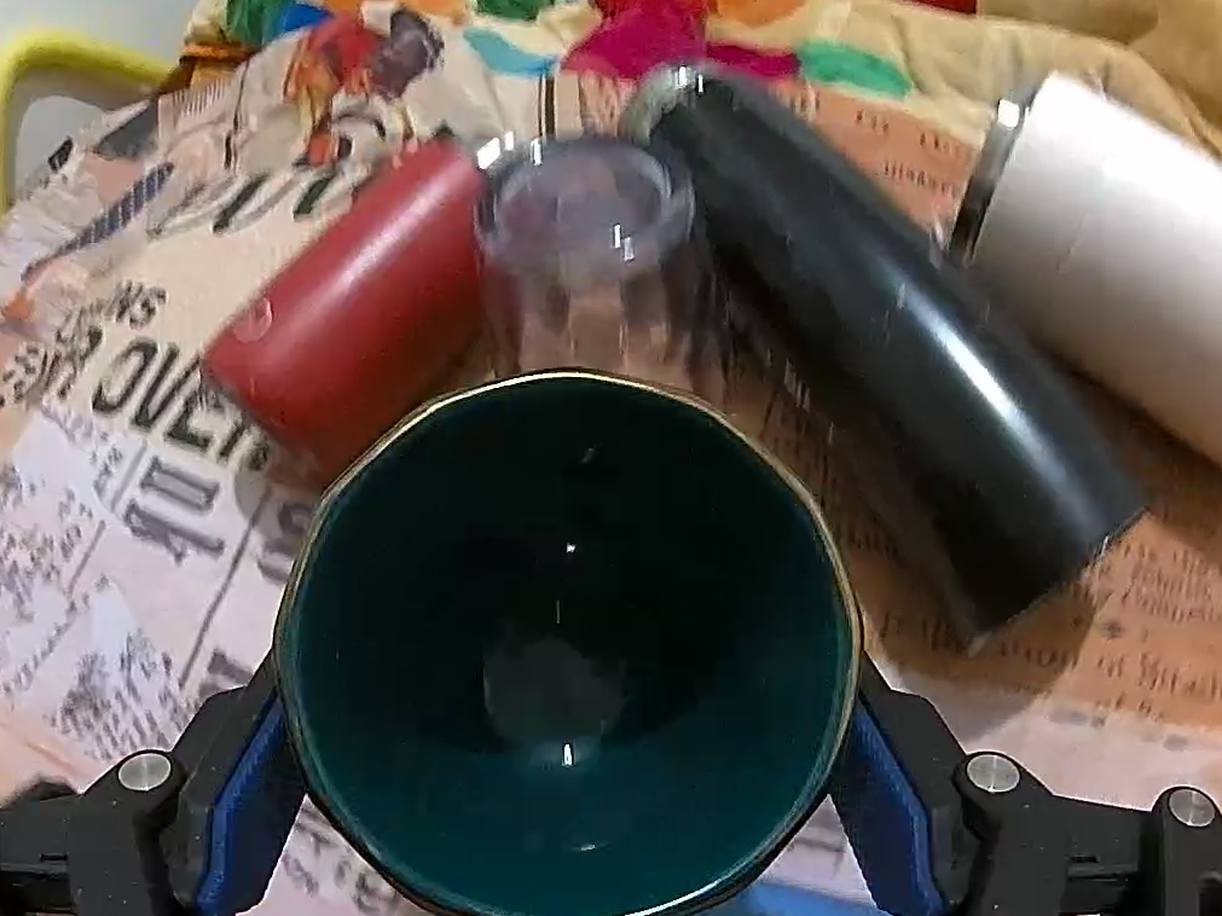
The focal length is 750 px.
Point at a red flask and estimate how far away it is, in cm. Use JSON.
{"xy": [352, 309], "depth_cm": 20.5}
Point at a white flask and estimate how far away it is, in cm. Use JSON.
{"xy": [1163, 297], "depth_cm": 15.2}
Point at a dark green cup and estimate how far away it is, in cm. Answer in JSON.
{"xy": [569, 649], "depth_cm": 13.8}
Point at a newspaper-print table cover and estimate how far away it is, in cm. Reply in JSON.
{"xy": [1128, 673], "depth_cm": 15.8}
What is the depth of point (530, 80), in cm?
48.5
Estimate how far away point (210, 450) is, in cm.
26.0
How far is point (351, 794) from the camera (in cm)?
8.3
